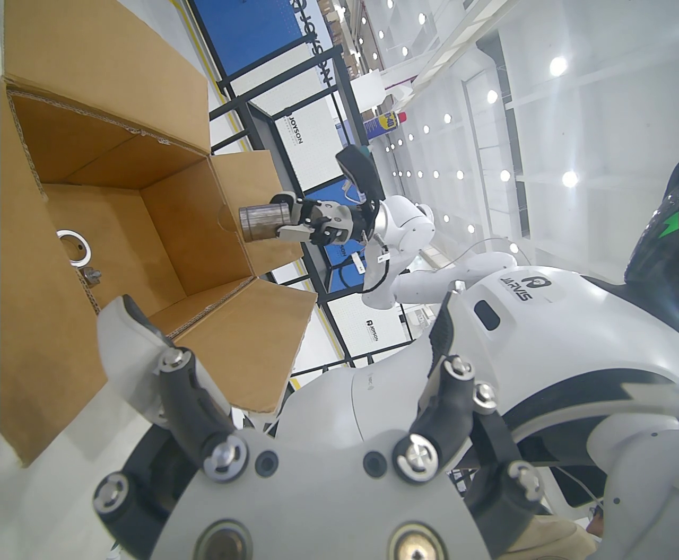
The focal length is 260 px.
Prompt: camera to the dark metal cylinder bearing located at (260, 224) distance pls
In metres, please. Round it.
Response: The camera is 0.36 metres from the dark metal cylinder bearing located at (260, 224).

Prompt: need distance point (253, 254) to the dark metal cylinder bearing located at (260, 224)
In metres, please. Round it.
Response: About 0.14 metres.

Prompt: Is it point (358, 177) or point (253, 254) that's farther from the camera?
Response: Point (253, 254), by depth.

